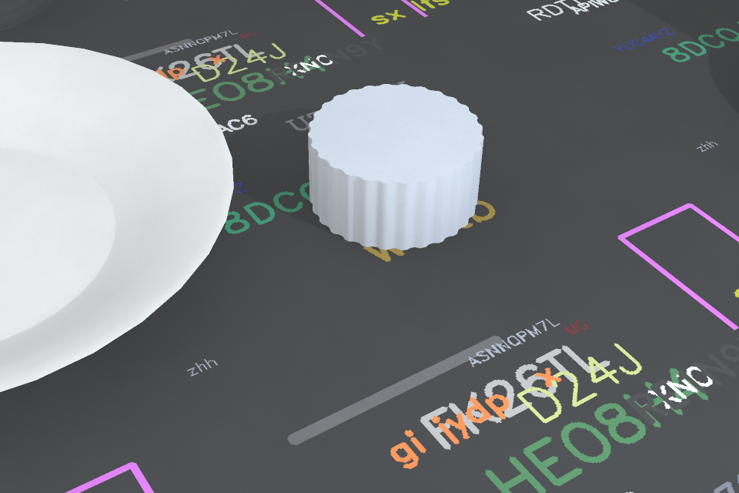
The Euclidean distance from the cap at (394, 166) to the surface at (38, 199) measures 12.2 cm.
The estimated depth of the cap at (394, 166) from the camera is 34.5 cm.
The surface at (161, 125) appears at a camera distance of 37.7 cm.
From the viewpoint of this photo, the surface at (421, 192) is 34.2 cm away.
